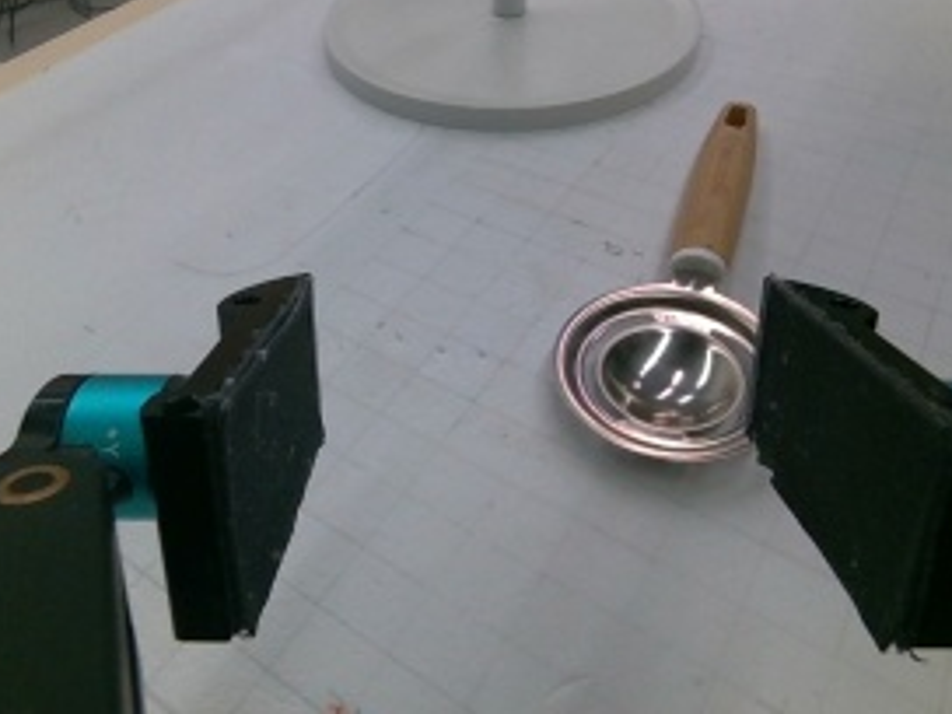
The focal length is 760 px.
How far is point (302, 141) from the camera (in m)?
0.36
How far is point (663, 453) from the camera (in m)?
0.21
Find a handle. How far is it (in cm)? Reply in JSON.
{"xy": [715, 190], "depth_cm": 29.0}
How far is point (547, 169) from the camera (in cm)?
33.8
